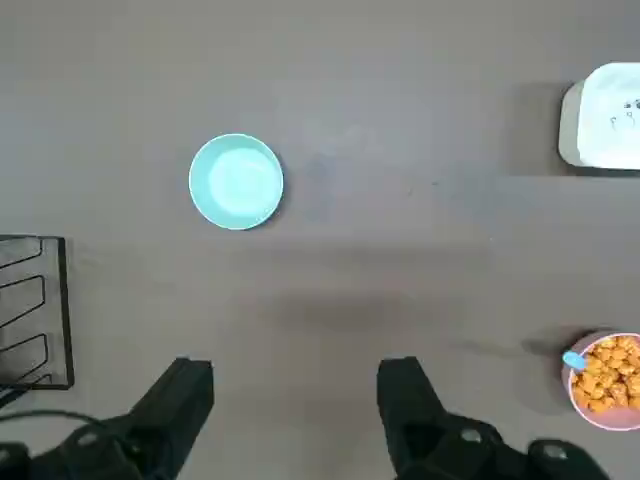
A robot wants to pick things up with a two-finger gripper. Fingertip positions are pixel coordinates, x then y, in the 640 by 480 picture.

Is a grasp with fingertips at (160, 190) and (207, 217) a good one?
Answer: No

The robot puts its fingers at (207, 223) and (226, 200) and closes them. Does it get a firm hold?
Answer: Yes

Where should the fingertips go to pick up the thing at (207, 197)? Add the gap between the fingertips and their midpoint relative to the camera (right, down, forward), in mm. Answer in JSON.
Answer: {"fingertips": [[241, 158], [242, 128]], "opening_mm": 38, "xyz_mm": [-107, -133, 512]}

